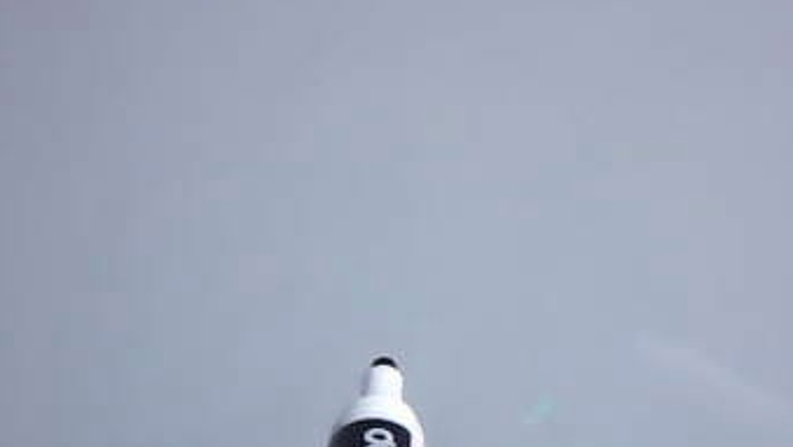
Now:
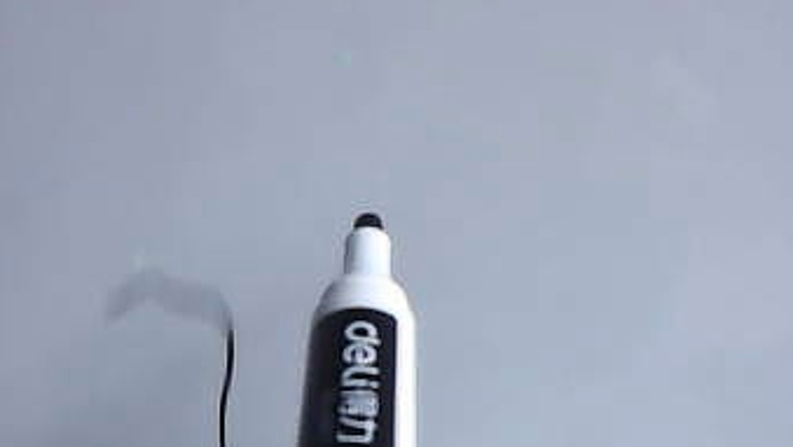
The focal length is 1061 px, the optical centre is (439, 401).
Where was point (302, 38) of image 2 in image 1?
out of view
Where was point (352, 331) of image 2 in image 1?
moved
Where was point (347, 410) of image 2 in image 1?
moved
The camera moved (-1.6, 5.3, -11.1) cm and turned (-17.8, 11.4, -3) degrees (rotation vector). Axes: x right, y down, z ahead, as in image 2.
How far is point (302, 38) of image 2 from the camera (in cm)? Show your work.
Same point in image 1: out of view, so can't triangulate
Estimated depth ~ 35.7 cm
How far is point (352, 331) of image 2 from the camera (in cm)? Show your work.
Same point in image 1: it moved, so can't triangulate
Estimated depth ~ 13.2 cm
